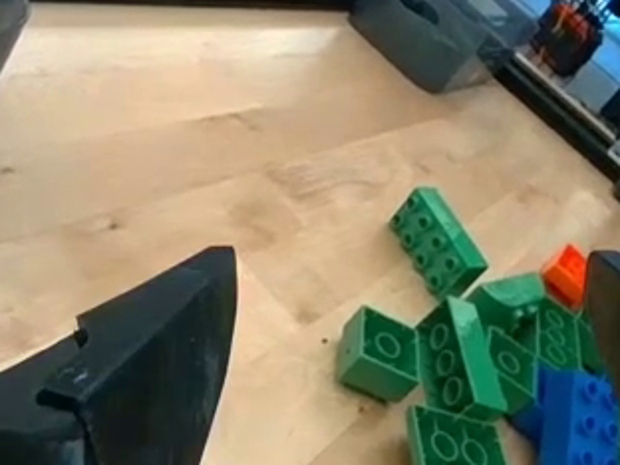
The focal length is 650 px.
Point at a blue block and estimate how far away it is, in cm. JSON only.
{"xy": [579, 404], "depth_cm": 31.5}
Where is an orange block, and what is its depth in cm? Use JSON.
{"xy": [567, 267], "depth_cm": 45.6}
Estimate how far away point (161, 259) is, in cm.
29.4
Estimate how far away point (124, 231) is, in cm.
29.5
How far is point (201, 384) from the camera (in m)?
0.09
